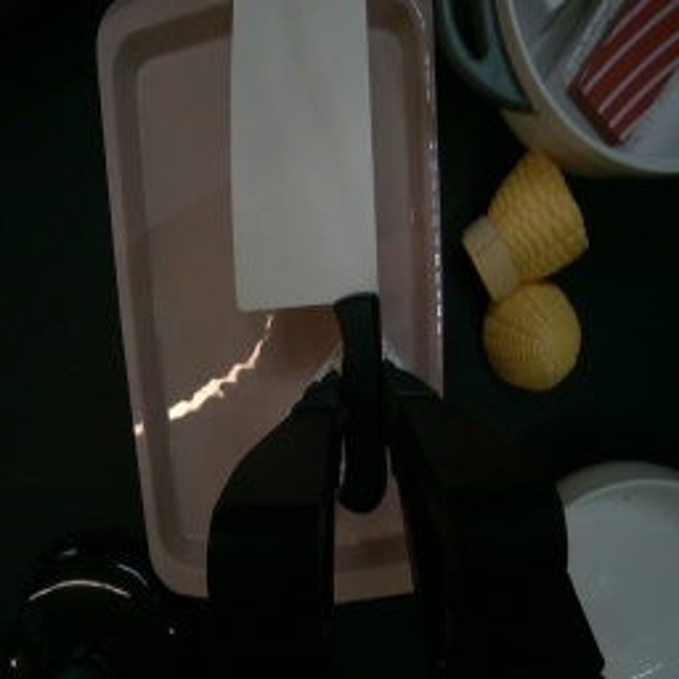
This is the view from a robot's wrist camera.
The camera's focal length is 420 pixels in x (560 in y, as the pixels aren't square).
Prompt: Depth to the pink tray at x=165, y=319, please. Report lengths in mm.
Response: Somewhere near 197 mm.

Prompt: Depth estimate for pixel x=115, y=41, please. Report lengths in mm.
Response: 176 mm from the camera.

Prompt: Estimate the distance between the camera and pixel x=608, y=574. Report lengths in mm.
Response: It's 190 mm away.

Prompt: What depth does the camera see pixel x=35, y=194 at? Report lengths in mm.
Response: The depth is 204 mm.

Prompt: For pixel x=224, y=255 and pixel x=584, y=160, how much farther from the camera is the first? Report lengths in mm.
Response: About 51 mm further away.

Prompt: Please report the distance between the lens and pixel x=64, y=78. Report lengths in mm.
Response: Roughly 197 mm.

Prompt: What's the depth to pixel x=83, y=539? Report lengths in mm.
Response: That's 213 mm.

